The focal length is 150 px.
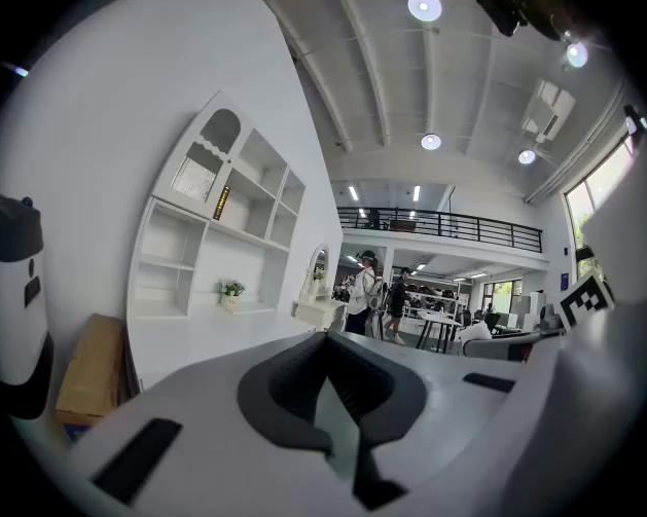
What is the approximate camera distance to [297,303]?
182.1 centimetres

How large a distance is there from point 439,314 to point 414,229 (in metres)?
2.648

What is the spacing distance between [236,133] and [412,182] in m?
5.564

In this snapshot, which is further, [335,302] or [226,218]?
[335,302]

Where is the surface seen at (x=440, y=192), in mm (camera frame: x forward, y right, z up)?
(4657, 4279, 2404)

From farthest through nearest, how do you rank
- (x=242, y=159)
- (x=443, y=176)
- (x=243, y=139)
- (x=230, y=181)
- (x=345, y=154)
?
(x=345, y=154) > (x=443, y=176) > (x=242, y=159) > (x=230, y=181) > (x=243, y=139)

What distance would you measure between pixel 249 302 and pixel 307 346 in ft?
4.209

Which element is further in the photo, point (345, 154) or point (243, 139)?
point (345, 154)

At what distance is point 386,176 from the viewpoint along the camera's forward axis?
4.597 meters

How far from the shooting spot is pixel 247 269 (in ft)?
3.871

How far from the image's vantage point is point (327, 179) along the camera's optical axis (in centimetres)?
218.0

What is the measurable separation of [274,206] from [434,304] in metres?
4.715

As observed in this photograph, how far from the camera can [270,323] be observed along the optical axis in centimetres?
91.4

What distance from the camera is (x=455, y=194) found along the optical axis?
4.317m

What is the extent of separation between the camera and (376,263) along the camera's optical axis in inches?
79.87

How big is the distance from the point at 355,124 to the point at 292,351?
5996 millimetres

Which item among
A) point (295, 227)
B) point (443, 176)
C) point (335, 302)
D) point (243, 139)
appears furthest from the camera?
point (443, 176)

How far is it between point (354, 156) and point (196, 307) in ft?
19.874

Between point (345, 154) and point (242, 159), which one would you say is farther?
point (345, 154)

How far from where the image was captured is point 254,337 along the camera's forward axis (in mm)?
668

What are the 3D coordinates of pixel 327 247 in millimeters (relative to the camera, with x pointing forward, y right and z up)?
(2345, 62, 171)

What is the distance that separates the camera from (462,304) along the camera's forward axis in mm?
3901

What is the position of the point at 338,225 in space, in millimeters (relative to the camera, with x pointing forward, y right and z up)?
(2839, 285, 610)
